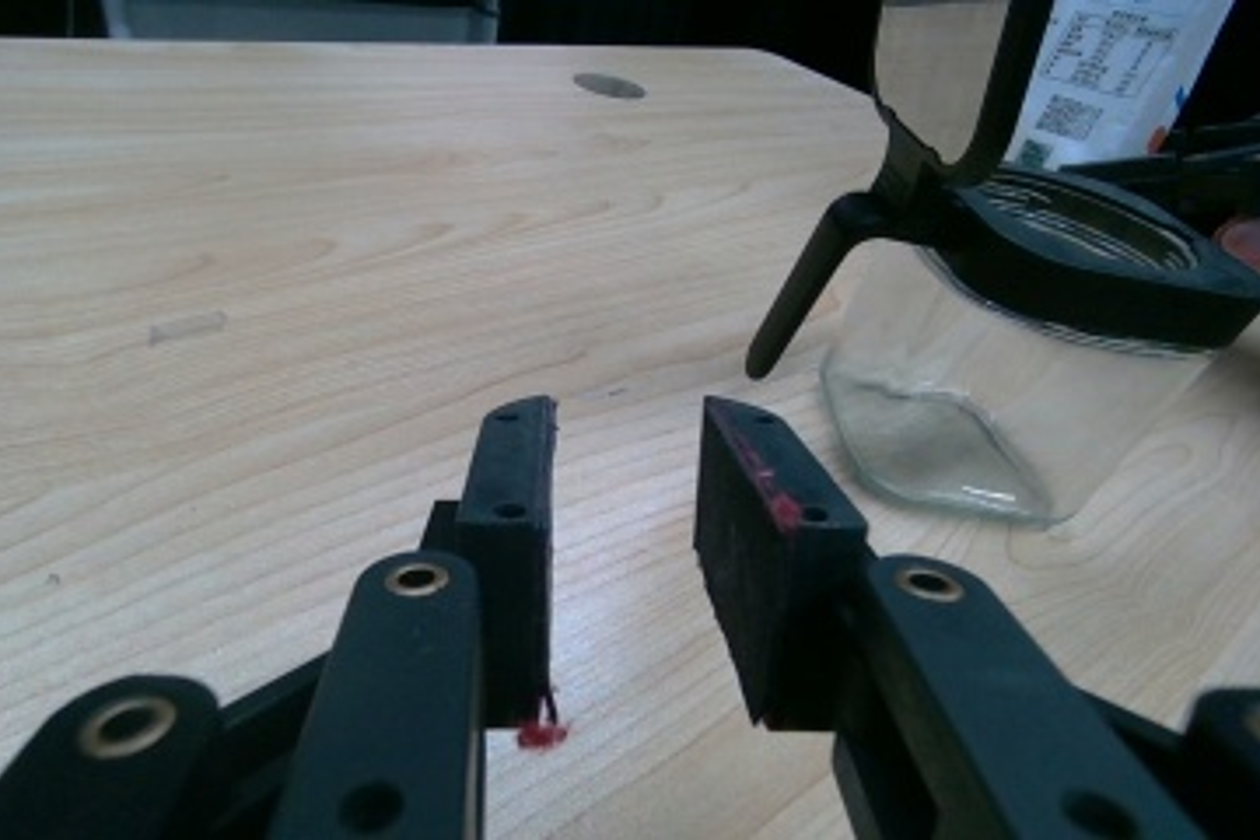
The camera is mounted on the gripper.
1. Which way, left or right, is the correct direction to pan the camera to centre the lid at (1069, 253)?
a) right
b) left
a
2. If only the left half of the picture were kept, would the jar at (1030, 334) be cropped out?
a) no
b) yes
b
